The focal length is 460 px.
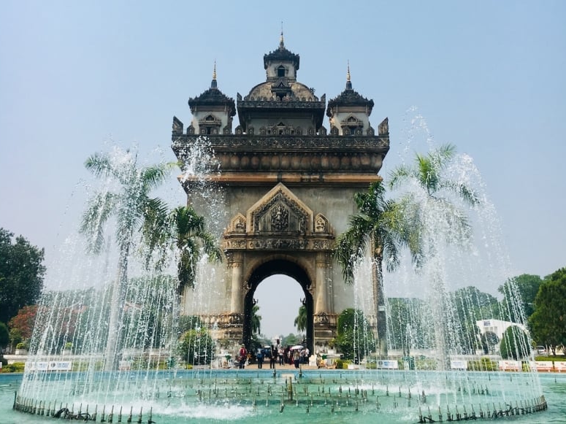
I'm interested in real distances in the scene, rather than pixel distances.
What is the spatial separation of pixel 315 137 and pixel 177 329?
16.5 m

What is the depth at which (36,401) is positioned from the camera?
10.9 m

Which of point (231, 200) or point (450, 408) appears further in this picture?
point (231, 200)

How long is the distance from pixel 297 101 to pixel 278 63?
305 inches

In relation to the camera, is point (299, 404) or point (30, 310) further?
point (30, 310)

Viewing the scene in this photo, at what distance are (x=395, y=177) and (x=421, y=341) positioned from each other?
3270 centimetres

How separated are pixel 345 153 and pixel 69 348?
37.3 meters

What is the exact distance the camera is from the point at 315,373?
21489mm

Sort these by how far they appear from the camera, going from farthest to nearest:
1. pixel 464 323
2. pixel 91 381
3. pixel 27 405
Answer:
pixel 464 323 > pixel 91 381 > pixel 27 405

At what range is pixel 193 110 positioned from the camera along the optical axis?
37294 mm

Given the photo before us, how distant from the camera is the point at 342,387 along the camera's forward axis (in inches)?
663

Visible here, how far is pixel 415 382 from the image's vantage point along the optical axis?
18170mm

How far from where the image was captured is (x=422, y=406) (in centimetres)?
1124

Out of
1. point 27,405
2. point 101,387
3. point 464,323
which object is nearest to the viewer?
point 27,405

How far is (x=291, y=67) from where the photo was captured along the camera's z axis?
141 feet

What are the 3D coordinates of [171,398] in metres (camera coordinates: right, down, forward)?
(-3.21, 5.37, 13.14)

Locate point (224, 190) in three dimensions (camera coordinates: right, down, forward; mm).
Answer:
(-4244, -1597, 33271)

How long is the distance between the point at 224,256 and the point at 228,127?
10.1 meters

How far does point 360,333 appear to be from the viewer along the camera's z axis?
26324 millimetres

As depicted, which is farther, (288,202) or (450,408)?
(288,202)

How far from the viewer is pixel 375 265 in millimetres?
24074

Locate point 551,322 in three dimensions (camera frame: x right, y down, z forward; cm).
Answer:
(2349, 963, 4009)

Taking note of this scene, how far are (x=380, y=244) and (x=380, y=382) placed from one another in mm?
7174
